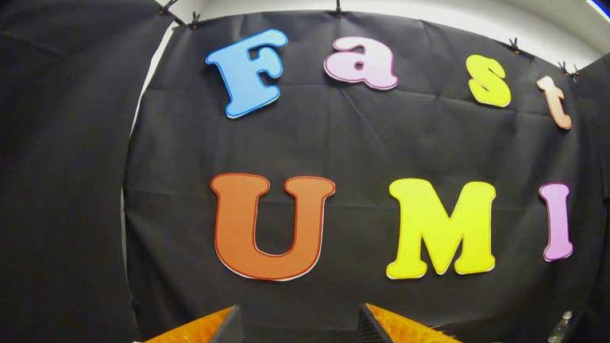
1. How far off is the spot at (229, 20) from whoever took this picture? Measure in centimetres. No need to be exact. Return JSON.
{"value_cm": 75}
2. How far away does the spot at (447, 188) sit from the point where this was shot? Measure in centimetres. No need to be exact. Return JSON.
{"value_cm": 59}
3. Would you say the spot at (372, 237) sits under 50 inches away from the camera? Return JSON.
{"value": true}
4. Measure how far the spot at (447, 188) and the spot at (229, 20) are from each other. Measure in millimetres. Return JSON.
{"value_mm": 963}
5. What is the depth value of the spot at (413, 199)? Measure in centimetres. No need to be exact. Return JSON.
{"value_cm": 59}
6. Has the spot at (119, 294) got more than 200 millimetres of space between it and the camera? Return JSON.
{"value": true}
